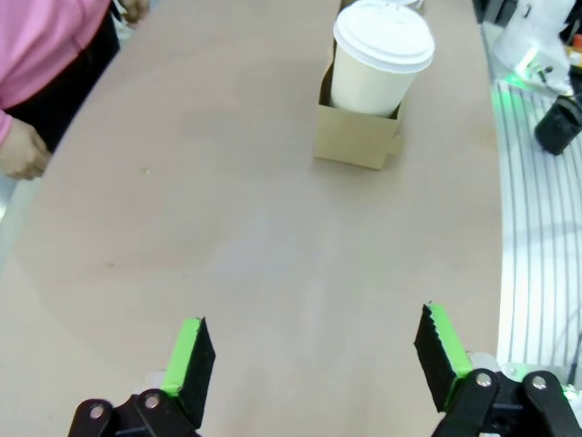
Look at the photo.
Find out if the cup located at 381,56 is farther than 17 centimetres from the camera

Yes.

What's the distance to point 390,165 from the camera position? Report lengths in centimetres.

42.7 centimetres.

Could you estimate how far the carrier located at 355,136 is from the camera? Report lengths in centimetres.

38.0 centimetres.

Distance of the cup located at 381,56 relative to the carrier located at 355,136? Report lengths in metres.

0.118 metres.

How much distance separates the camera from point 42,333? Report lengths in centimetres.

34.5 centimetres.

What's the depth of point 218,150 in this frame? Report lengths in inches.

17.4 inches.

